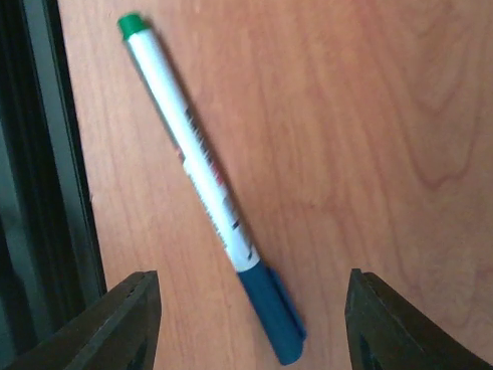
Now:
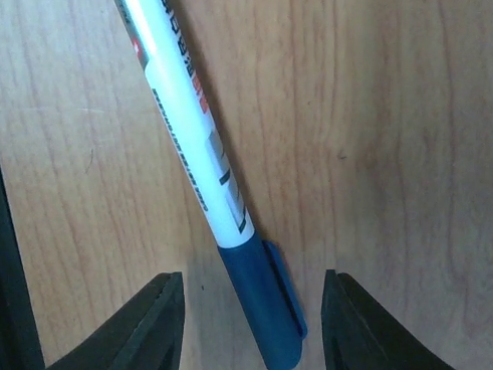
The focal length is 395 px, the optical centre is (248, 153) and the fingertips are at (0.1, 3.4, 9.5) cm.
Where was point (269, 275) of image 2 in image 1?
[272, 290]
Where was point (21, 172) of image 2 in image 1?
[109, 234]
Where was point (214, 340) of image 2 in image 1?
[241, 348]
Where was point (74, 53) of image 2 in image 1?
[141, 157]
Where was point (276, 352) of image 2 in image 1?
[284, 349]
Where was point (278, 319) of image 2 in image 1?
[284, 325]
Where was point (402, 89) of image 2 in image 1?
[343, 159]
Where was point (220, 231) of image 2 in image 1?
[236, 261]
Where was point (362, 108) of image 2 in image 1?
[320, 173]
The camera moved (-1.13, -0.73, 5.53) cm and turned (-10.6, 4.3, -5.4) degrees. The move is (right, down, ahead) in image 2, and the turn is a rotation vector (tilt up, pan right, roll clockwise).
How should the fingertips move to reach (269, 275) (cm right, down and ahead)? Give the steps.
Same point in image 1: (272, 290)
Lens distortion: small
With the camera's turn undone = (272, 290) rotated by (10.6, -4.3, 5.4) degrees = (233, 212)
Shift in y = 212 − 275 = -63 px
Pixels from centre = 212 − 153 = 59 px
Depth = (focal length × move down − pixels from centre × move ahead) / shift = (395 × (-0.73) − 59 × 5.53) / (-63) = (-288.35 − 326.27) / (-63) = -614.62 / (-63) = 9.8 cm
Right of the camera = (x − centre x) × depth / focal length = (269 − 248) × 9.8 / 395 = 0.5 cm
Down from the camera = (y − centre y) × depth / focal length = (275 − 153) × 9.8 / 395 = 3.0 cm
Offset = (right, down, depth) − fingertips = (0.5, 3.0, 9.8) − (0.1, 3.4, 9.5) = (0.4, -0.4, 0.3) cm
Between the fingers? yes
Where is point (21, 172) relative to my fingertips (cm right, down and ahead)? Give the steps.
Same point in image 1: (109, 234)
Lens distortion: small
With the camera's turn undone = (109, 234) rotated by (10.6, -4.3, 5.4) degrees = (74, 146)
Shift in x = 74 − 21 = 53 px
Pixels from centre = 74 − 248 = -174 px
Depth = (focal length × move right − pixels from centre × move ahead) / shift = (395 × (-1.13) − (-174) × 5.53) / 53 = (-446.35 − (-962.22)) / 53 = 515.87 / 53 = 9.7 cm
Right of the camera = (x − centre x) × depth / focal length = (21 − 248) × 9.7 / 395 = -5.6 cm
Down from the camera = (y − centre y) × depth / focal length = (172 − 153) × 9.7 / 395 = 0.5 cm
Offset = (right, down, depth) − fingertips = (-5.6, 0.5, 9.7) − (0.1, 3.4, 9.5) = (-5.7, -2.9, 0.2) cm
Between the fingers? no
